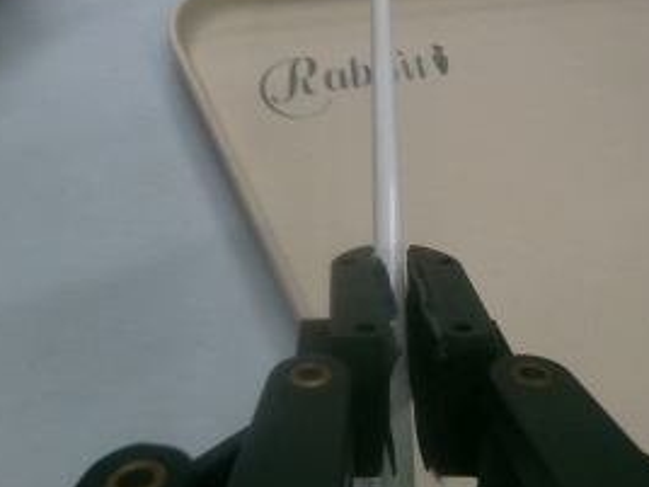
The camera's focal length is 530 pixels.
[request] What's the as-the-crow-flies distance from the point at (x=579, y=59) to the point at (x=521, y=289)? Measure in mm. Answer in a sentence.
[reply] The distance is about 162 mm.
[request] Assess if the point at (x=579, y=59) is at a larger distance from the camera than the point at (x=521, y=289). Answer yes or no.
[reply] yes
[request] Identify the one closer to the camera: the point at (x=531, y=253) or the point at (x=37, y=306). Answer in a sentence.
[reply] The point at (x=37, y=306) is closer.
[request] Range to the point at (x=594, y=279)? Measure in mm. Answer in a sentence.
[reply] That's 215 mm.
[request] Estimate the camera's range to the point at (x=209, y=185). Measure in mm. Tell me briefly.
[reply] 189 mm, roughly.
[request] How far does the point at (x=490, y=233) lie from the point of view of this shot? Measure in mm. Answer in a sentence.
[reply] That's 211 mm.
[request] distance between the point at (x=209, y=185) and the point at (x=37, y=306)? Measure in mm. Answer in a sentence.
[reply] It comes to 68 mm.
